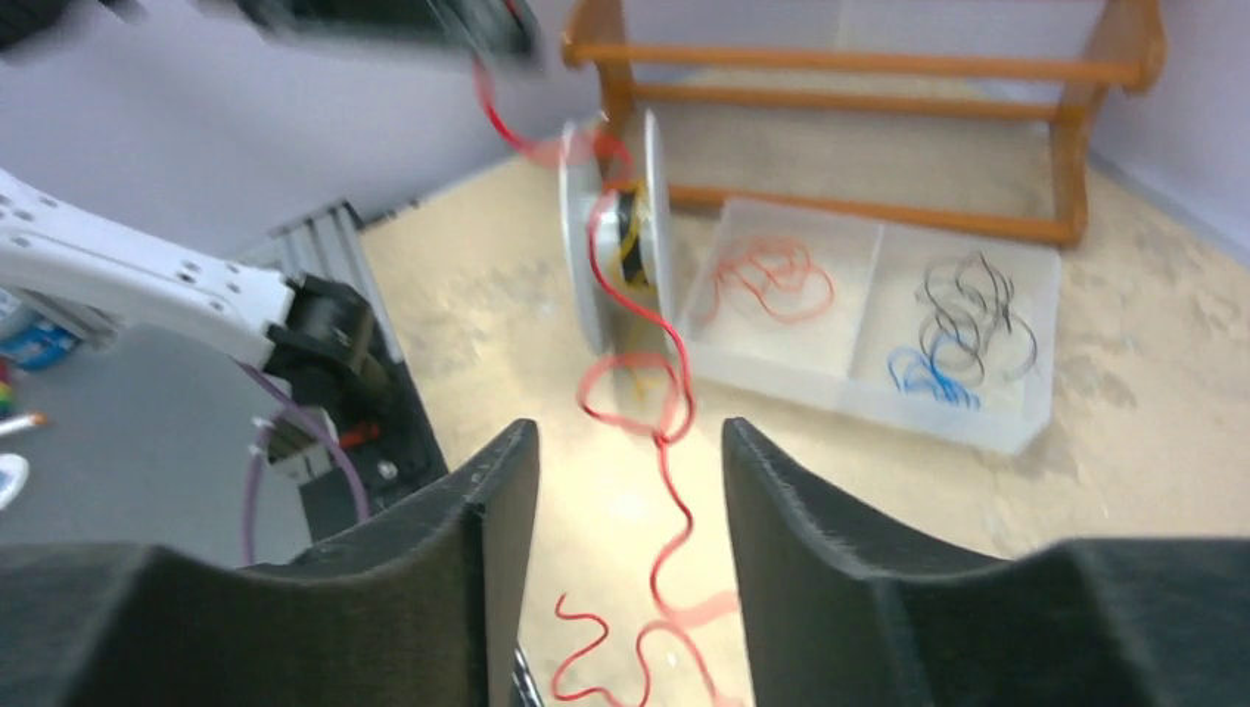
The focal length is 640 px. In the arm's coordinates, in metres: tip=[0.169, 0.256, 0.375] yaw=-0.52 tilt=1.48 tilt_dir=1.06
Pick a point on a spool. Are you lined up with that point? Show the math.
Spool: at (578, 236)
Where the gripper would land, going straight down: (712, 665)
Gap right in the picture ≈ -0.075 m
Gap up in the picture ≈ 0.281 m
Picture right, in the arm's axes = (cos(yaw), sin(yaw)) = (cos(-0.52), sin(-0.52)) = (0.868, -0.497)
Picture up, in the arm's axes = (-sin(yaw), cos(yaw)) = (0.497, 0.868)
Move = gap right × picture right + gap up × picture up = -0.075 × (0.868, -0.497) + 0.281 × (0.497, 0.868) = (0.075, 0.281) m
Goal = tip + move = (0.169, 0.256) + (0.075, 0.281) = (0.244, 0.537) m
Length of the move = √(0.075² + 0.281²) = 0.291 m
Lined up (within 0.02 m)? 0.291 ≥ 0.02, so no
